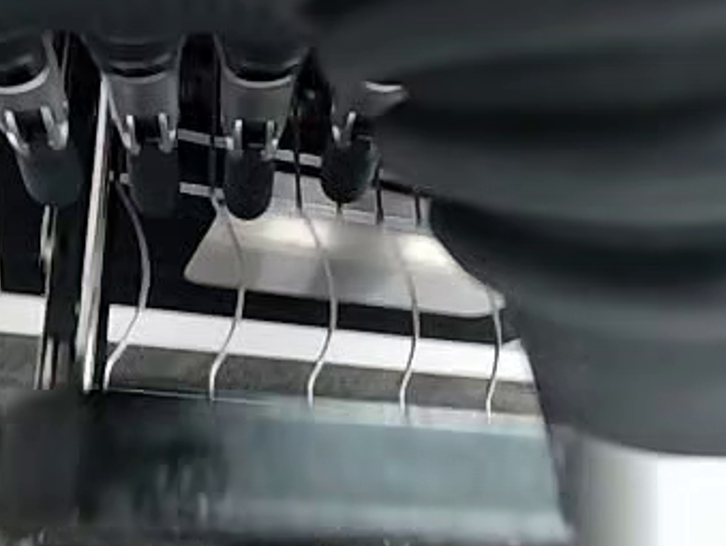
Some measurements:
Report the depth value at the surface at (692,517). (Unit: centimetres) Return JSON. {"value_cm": 8.9}
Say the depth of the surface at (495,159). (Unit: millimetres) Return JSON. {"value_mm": 66}
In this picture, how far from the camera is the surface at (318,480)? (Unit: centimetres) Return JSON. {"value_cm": 13.3}
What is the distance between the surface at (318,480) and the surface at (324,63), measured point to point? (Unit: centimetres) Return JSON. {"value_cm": 8.9}
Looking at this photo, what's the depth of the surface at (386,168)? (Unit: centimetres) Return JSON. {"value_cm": 7.7}
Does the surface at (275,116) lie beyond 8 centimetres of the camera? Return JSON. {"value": true}
